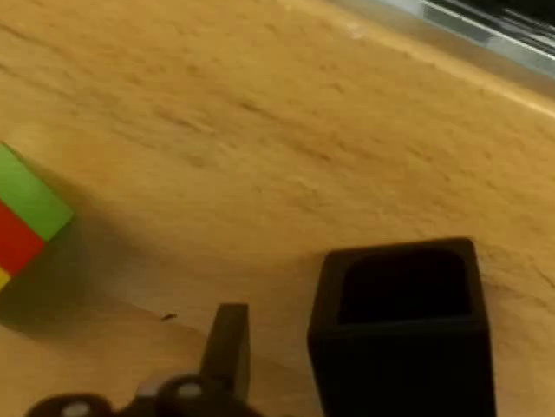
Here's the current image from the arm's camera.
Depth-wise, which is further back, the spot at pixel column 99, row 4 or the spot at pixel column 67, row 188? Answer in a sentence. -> Between the spot at pixel column 99, row 4 and the spot at pixel column 67, row 188, the one lying at greater depth is the spot at pixel column 67, row 188.
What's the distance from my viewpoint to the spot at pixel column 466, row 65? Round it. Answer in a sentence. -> The depth at the spot at pixel column 466, row 65 is 16 centimetres.
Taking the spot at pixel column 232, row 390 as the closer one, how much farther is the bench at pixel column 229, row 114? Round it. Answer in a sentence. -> The bench at pixel column 229, row 114 sits deeper in the scene than the spot at pixel column 232, row 390, by 5 centimetres.
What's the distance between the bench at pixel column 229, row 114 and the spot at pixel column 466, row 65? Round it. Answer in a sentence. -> The real-world distance between the bench at pixel column 229, row 114 and the spot at pixel column 466, row 65 is approximately 6 centimetres.
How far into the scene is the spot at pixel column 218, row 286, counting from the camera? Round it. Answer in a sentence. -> Seen from the camera, the spot at pixel column 218, row 286 lies at a depth of 20 centimetres.
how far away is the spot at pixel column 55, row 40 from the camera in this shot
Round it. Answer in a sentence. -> The spot at pixel column 55, row 40 lies at roughly 18 centimetres from the camera.
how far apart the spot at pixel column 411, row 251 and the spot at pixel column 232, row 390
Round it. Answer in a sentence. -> A straight line from the spot at pixel column 411, row 251 to the spot at pixel column 232, row 390 would be 8 centimetres long.
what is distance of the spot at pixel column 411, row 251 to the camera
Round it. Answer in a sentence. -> The spot at pixel column 411, row 251 has a depth from the camera of 18 centimetres.
